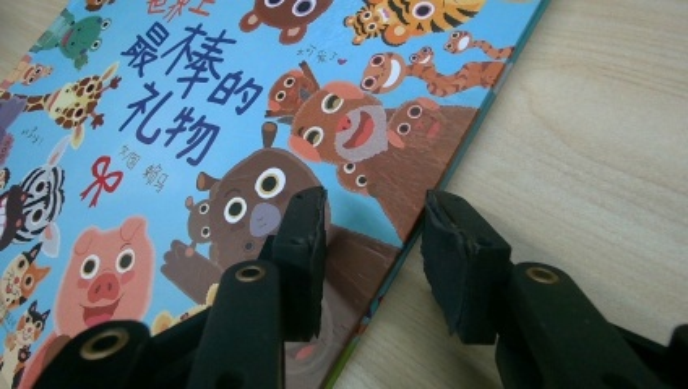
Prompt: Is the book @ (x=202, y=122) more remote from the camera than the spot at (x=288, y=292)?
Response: Yes

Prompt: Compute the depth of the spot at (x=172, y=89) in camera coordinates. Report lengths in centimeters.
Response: 17.2 cm

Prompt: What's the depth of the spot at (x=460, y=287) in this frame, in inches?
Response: 2.8 in

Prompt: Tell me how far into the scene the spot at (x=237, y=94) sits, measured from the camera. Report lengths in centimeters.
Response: 15.5 cm

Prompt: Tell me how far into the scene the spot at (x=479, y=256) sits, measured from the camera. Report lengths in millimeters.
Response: 66 mm

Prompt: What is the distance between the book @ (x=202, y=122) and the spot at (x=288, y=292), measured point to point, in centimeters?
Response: 11.2 cm

